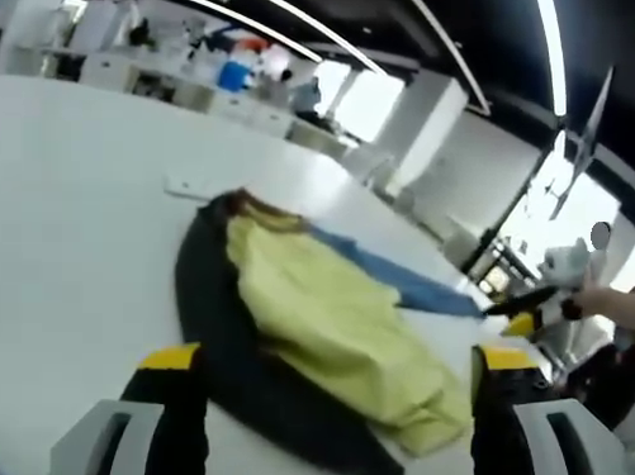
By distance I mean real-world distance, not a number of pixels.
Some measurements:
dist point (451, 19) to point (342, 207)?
3256 mm.
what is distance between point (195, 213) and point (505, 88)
4339 mm.
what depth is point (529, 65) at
1913 mm.
